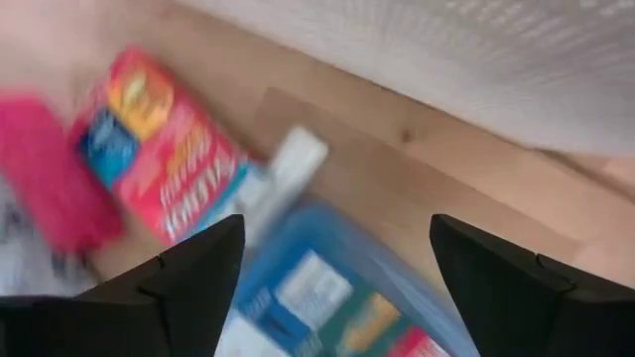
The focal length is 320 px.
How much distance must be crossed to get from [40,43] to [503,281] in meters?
0.312

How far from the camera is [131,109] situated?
0.199 m

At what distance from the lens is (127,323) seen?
0.049 metres

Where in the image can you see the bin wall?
(447, 50)

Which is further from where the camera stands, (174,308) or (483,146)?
(483,146)

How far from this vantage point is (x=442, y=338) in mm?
167

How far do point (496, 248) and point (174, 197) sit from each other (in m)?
0.173

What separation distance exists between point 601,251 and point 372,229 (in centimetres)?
13.8

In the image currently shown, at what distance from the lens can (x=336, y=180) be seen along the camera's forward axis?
21.0cm

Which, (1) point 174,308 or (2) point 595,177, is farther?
(2) point 595,177

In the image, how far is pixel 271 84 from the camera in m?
0.210

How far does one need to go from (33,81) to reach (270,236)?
212mm

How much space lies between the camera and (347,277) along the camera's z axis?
6.76 inches

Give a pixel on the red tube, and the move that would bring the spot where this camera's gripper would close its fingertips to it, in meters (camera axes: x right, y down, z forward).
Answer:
(45, 170), offset (-0.180, -0.024, 0.089)

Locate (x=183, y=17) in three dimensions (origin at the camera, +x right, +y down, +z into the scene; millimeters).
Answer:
(-89, -108, 214)

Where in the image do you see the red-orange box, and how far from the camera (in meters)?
(163,149), 0.195 meters

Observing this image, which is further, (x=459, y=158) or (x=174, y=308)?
(x=459, y=158)

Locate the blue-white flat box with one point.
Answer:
(327, 288)

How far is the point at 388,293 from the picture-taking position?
16.9cm

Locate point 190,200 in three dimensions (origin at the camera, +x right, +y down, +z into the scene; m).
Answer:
(-0.075, 0.013, 0.191)

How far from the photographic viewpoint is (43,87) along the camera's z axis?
232mm
